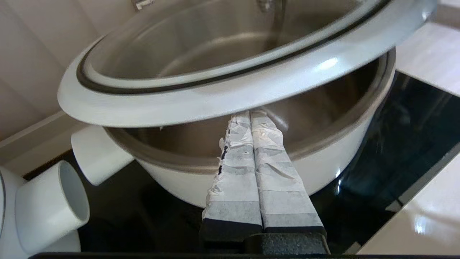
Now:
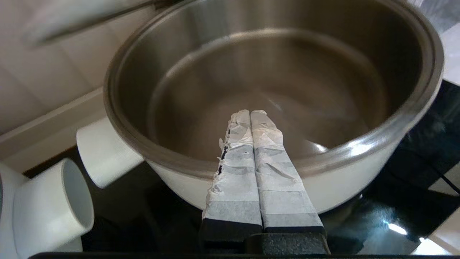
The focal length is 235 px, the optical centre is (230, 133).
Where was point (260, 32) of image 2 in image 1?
[239, 37]
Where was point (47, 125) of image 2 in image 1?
[43, 131]
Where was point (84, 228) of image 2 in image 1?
[81, 221]
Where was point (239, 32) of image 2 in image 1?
[220, 38]
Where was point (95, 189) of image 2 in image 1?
[90, 187]
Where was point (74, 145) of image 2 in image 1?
[69, 148]
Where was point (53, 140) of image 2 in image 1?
[49, 145]
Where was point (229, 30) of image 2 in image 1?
[211, 36]
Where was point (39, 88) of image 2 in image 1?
[34, 96]
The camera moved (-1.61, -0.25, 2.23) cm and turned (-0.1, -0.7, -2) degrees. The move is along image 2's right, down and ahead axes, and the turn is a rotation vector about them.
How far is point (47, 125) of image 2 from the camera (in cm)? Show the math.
In image 1: (43, 131)
Lens distortion: small
Corrected for the turn = (43, 131) rotated by (0.1, 0.7, 2) degrees = (48, 124)
Parallax in x = 48 − 47 = 1 px, too small to triangulate
Depth by eye ≈ 38.3 cm
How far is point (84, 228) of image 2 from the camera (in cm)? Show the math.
In image 1: (81, 221)
Lens distortion: small
Corrected for the turn = (81, 221) rotated by (0.1, 0.7, 2) degrees = (82, 215)
Parallax in y = 215 − 228 = -13 px
Pixels from centre = 215 − 133 = 82 px
Depth = (focal length × move down − pixels from centre × move ahead) ÷ parallax = (235 × (-0.25) − 82 × 2.23) ÷ (-13) = (-58.75 − 182.86) ÷ (-13) = -241.61 ÷ (-13) = 18.6 cm
